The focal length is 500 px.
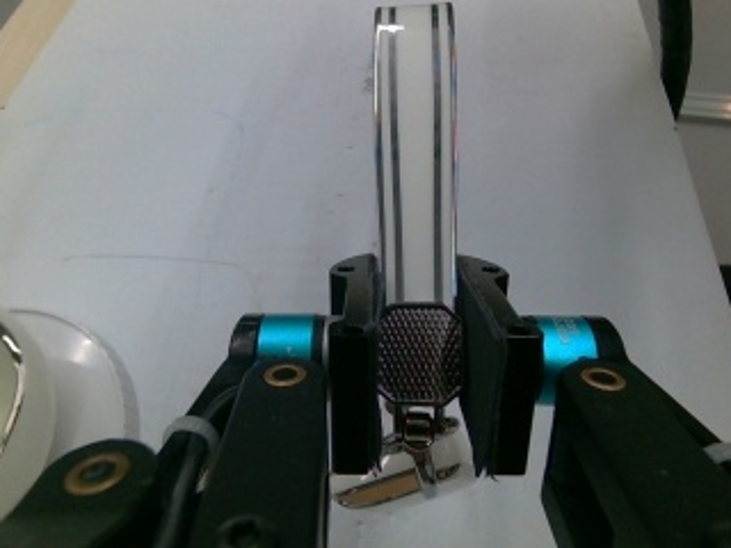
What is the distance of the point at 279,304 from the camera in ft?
0.942

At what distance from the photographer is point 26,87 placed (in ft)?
1.313

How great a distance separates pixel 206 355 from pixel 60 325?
0.083 m

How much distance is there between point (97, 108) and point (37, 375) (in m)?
0.255

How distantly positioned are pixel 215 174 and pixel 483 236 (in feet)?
0.606

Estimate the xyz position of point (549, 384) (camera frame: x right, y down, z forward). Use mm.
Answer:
(28, 17, 75)

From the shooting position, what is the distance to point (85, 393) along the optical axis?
252 millimetres

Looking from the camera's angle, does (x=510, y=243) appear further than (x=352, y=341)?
Yes

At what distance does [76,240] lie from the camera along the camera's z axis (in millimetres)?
318

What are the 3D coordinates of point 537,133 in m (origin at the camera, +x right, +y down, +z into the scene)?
(0.121, -0.099, 0.347)

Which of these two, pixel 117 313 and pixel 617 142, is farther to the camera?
pixel 617 142

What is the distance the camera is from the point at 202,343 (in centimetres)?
27.8

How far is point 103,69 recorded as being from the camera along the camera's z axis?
406mm

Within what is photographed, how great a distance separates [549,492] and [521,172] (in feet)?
0.929

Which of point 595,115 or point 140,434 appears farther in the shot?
point 595,115

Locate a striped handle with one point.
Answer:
(412, 147)

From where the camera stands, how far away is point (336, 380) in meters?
0.076

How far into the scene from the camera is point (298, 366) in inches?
2.80
